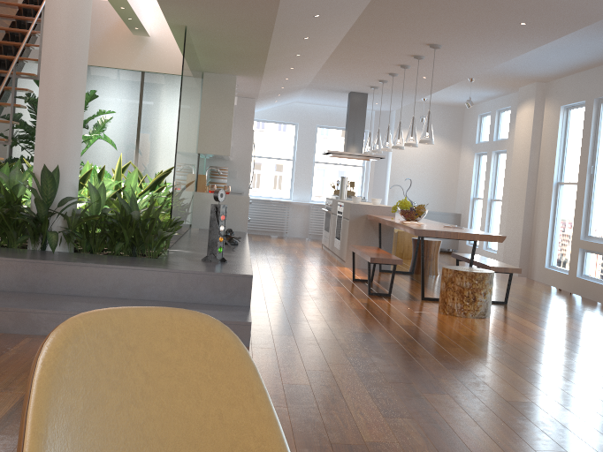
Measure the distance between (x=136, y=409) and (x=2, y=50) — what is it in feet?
24.2

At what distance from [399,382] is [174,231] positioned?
92.8 inches

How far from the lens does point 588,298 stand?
877cm

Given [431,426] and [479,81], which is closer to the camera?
[431,426]

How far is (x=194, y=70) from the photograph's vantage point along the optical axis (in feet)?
26.7

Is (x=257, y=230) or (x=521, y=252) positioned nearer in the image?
(x=521, y=252)

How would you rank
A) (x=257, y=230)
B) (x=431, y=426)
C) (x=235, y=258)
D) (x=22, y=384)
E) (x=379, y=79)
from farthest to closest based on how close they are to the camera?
1. (x=257, y=230)
2. (x=379, y=79)
3. (x=235, y=258)
4. (x=22, y=384)
5. (x=431, y=426)

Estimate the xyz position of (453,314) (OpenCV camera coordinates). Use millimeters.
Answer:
(1309, 767, 6697)

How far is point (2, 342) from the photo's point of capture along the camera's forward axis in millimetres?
4510

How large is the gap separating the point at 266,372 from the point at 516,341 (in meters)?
2.32

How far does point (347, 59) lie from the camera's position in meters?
9.18

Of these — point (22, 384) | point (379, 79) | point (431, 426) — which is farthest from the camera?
point (379, 79)

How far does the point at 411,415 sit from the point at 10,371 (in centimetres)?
194

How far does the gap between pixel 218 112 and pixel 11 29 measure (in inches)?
97.6

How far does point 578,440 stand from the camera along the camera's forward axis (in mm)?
3402

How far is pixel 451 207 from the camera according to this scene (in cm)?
1455

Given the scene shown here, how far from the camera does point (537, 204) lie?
10536mm

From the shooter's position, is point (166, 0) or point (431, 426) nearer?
point (431, 426)

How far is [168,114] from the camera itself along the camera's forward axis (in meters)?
10.2

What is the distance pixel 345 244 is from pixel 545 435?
22.5 ft

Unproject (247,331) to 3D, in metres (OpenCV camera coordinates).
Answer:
(-0.33, 0.65, 4.85)

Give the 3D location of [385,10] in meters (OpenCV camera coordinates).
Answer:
(0.69, -1.80, 6.47)

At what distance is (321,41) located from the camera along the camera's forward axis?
7.78 m
